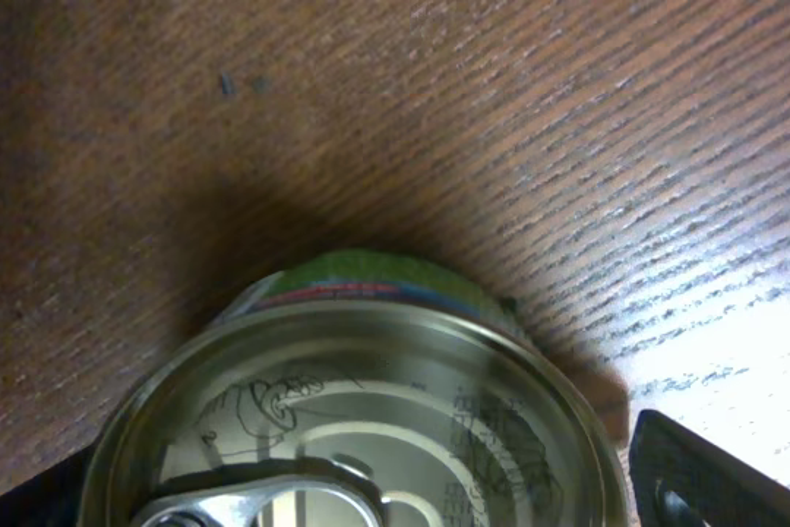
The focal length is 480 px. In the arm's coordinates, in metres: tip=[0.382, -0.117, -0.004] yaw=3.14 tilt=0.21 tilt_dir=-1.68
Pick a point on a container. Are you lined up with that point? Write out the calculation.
Container: pixel (362, 404)
Going straight down, the gripper lands at: (404, 436)
Error right in the picture ~ -0.007 m
Error up in the picture ~ 0.020 m
Picture right, in the arm's axes = (cos(yaw), sin(yaw)) = (cos(3.14), sin(3.14)) = (-1.000, 0.002)
Picture up, in the arm's axes = (-sin(yaw), cos(yaw)) = (-0.002, -1.000)
Move = error right * picture right + error up * picture up = -0.007 * (-1.000, 0.002) + 0.020 * (-0.002, -1.000) = (0.007, -0.020) m
Target = tip + move = (0.382, -0.117) + (0.007, -0.020) = (0.389, -0.137) m
Length of the move = sqrt(0.007**2 + (-0.020)**2) = 0.021 m
Lined up (within 0.02 m)? 0.021 >= 0.02, so no
